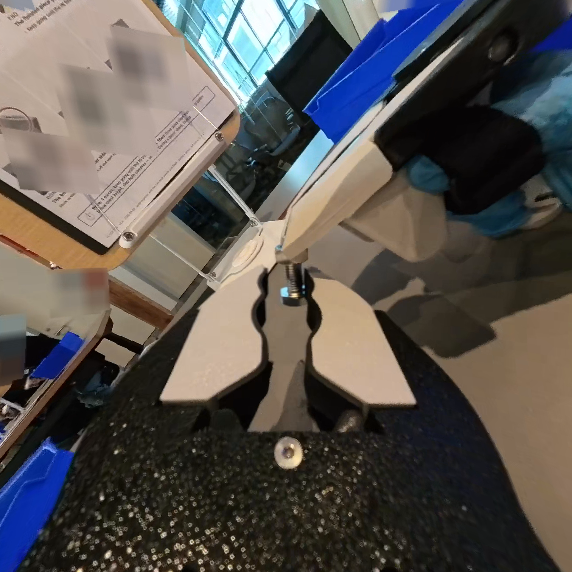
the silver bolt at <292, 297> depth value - 0.124 m.
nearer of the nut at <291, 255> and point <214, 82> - The nut at <291, 255>.
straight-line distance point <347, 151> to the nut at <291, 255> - 0.048 m.
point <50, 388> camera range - 1.244 m.
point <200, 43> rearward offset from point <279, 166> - 1.568 m.
